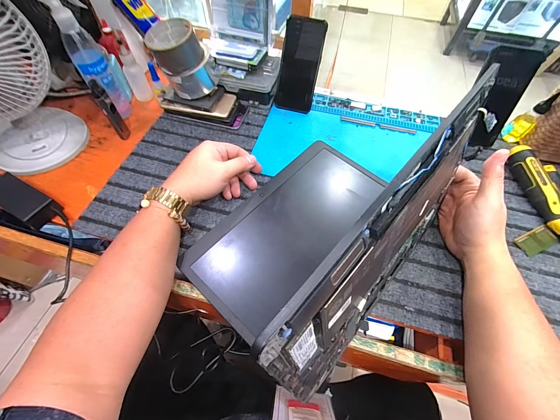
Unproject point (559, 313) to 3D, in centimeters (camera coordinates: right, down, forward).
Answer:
(37.7, 14.0, 34.9)

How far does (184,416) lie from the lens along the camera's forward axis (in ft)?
1.380

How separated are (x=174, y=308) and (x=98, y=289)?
0.174 m

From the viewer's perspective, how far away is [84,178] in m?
0.458

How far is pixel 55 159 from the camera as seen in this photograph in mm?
467

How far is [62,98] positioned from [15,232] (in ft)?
1.066

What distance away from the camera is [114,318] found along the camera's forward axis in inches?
11.08

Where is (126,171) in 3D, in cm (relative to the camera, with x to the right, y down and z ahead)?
(-27.5, -6.8, 46.1)

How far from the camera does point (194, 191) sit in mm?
362

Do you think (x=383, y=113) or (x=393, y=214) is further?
(x=383, y=113)

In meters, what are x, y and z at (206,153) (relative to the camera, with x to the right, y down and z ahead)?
(-0.107, -0.082, 0.375)

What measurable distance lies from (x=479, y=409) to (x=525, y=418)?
4.1 centimetres

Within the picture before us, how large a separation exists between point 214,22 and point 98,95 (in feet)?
0.844

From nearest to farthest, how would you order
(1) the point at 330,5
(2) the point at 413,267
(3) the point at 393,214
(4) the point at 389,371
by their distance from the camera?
(3) the point at 393,214, (2) the point at 413,267, (4) the point at 389,371, (1) the point at 330,5

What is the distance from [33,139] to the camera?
46.1cm

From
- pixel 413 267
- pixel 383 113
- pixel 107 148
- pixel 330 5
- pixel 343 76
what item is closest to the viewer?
pixel 413 267

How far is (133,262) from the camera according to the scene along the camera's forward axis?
0.988 ft

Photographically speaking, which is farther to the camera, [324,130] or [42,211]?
[324,130]

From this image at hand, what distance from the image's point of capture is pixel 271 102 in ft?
1.836

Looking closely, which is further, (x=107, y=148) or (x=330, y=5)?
(x=330, y=5)

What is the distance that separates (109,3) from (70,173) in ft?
1.151

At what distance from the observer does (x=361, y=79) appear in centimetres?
206.2

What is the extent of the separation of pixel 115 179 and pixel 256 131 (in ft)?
0.887
